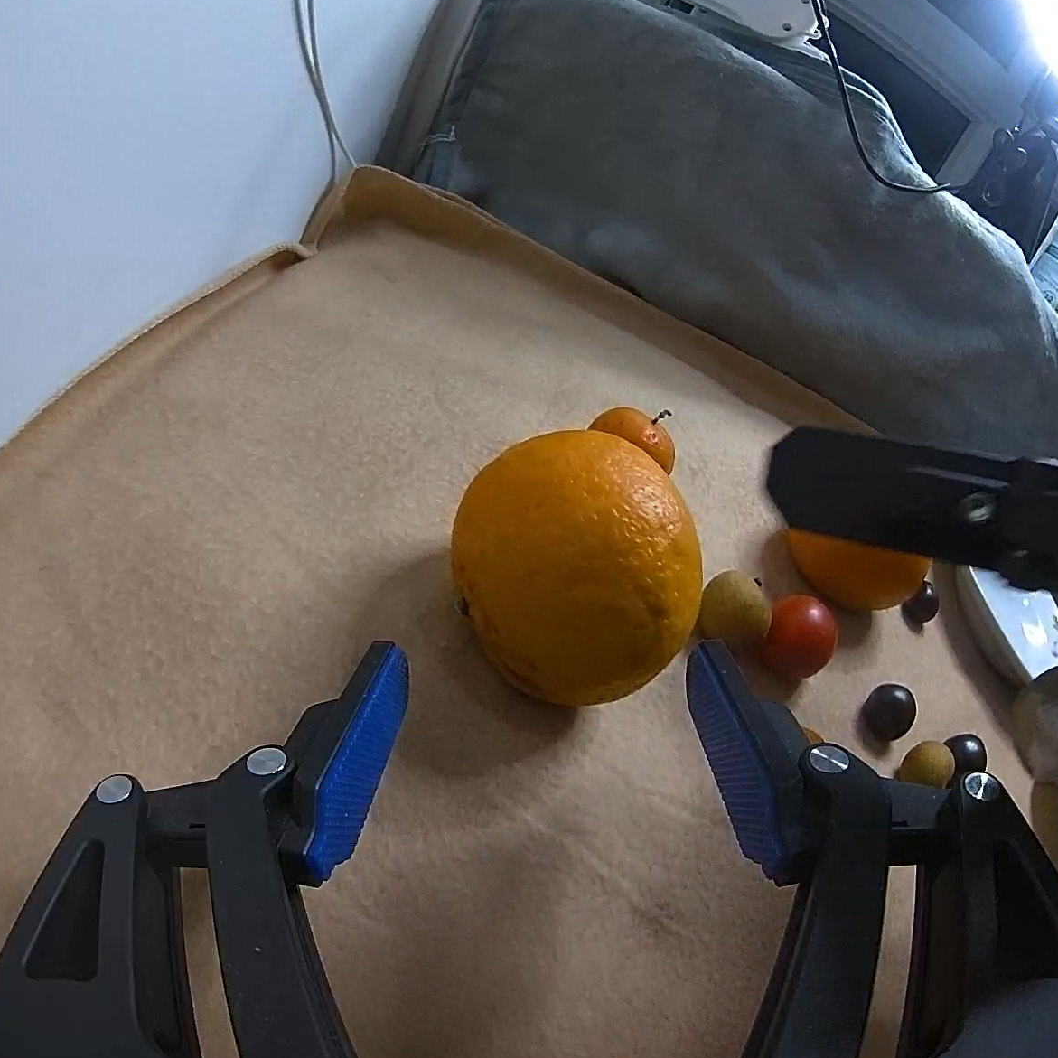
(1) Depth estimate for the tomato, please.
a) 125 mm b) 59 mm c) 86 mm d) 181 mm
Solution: d)
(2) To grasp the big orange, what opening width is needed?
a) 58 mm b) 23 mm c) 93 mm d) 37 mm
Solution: a)
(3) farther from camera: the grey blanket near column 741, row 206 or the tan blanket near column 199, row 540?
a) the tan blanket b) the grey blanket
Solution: b)
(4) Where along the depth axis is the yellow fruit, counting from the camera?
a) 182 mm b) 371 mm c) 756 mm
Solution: a)
